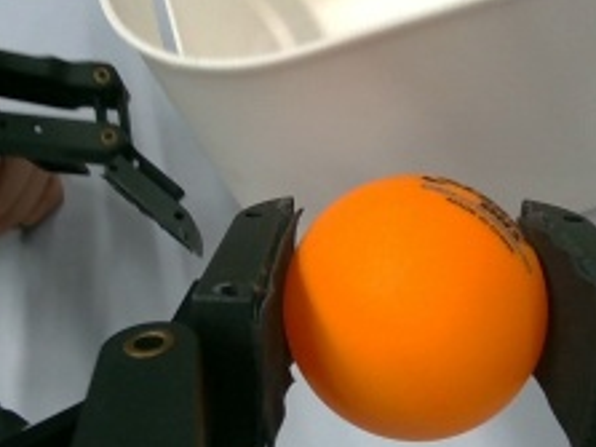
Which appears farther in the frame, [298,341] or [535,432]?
[535,432]

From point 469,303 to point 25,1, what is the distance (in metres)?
0.382

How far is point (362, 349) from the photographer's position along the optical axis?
6.7 cm

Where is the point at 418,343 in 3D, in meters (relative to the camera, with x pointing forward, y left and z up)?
(0.065, -0.014, -0.014)

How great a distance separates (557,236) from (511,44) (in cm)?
6.0

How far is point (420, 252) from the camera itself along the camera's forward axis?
2.64 inches

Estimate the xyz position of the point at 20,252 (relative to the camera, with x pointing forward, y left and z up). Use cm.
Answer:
(28.7, 13.0, -1.4)

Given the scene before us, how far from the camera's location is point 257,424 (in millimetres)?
65

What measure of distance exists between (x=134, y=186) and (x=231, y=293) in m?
0.138

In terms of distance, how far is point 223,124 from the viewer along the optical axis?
0.134m

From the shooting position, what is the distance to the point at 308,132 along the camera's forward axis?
0.444 feet

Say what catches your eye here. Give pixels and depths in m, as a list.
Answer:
- bin [533, 52]: 0.122 m
- orange ball [415, 303]: 0.065 m

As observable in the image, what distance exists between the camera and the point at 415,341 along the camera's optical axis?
65mm

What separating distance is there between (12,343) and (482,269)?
25.0cm

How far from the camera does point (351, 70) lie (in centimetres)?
11.6

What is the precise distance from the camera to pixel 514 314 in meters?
0.068

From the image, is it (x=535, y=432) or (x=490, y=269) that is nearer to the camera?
(x=490, y=269)

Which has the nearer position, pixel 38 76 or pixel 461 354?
pixel 461 354
